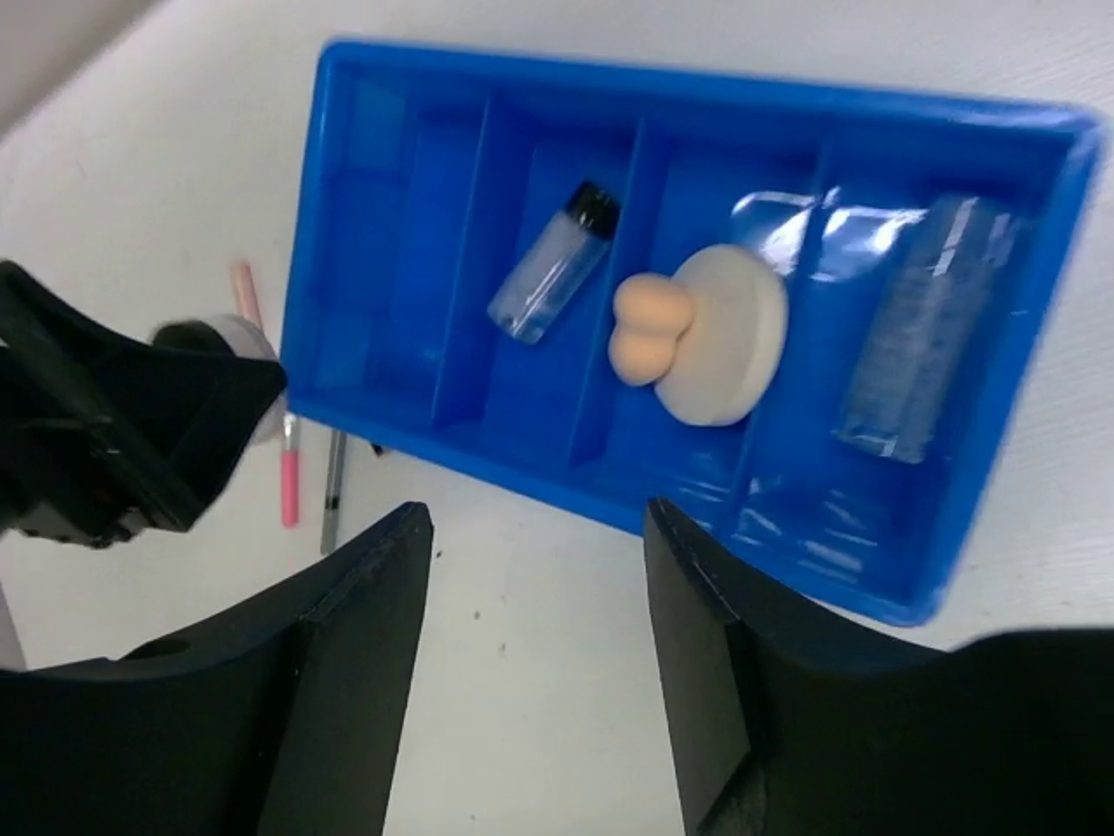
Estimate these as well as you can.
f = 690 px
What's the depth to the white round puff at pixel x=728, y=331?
31.4 cm
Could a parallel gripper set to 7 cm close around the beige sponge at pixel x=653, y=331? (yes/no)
yes
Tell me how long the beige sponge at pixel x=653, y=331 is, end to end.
5.3 cm
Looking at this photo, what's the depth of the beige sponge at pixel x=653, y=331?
33.2 cm
